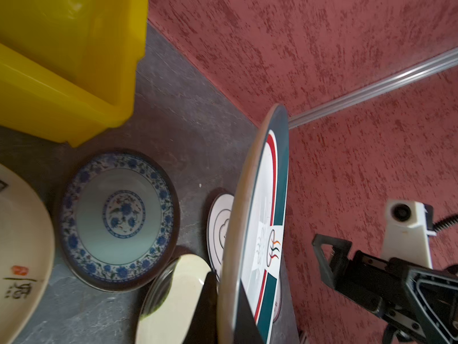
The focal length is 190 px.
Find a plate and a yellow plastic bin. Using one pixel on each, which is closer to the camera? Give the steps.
Plate: pixel (118, 208), depth ≈ 23.5 cm
Yellow plastic bin: pixel (43, 59), depth ≈ 19.9 cm
Compare the depths: 19.9 < 23.5
Answer: yellow plastic bin
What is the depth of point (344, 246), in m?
0.27
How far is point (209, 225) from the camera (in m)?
0.35
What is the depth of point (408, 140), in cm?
62.7
